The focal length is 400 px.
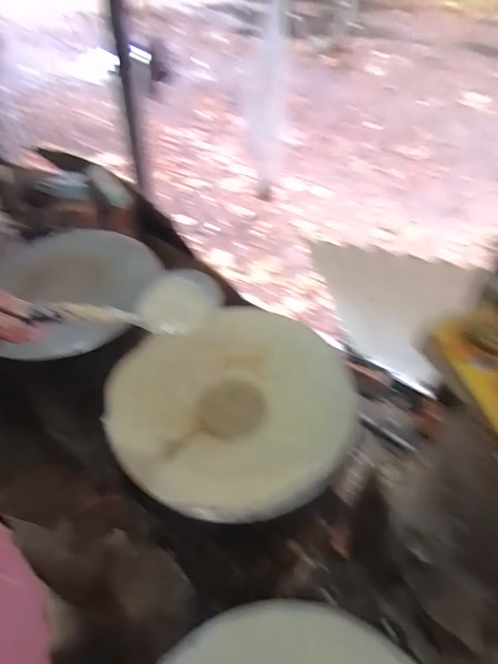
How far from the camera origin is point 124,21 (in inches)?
56.20

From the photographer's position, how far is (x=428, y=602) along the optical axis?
0.764m

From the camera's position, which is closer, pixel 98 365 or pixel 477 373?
pixel 477 373

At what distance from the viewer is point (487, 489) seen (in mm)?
522

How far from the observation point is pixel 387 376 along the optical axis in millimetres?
1605

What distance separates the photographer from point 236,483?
1.836ft

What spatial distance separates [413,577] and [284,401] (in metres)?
0.473

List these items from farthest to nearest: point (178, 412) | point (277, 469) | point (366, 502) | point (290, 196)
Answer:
point (290, 196) → point (366, 502) → point (178, 412) → point (277, 469)

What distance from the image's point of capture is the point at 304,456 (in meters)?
0.580

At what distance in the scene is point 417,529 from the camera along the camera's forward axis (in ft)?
2.462

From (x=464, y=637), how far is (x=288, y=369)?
59.4cm

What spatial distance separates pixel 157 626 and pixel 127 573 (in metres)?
0.164

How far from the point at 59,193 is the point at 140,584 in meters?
1.185

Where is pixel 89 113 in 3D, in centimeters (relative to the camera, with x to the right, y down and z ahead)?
(-93.9, -128.9, 237.8)

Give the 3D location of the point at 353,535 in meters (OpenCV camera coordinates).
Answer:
(0.306, 0.596, 1.183)

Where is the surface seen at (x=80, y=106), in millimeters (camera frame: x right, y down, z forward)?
(-991, -1324, 2368)

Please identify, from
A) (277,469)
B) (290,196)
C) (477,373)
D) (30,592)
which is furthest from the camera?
(290,196)

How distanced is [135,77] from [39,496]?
1546 mm

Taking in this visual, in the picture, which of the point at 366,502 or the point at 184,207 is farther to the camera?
the point at 184,207

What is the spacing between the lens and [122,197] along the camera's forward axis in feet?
4.115

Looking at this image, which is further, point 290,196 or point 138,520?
point 290,196

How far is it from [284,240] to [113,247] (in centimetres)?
163.8

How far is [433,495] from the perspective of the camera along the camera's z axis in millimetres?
689
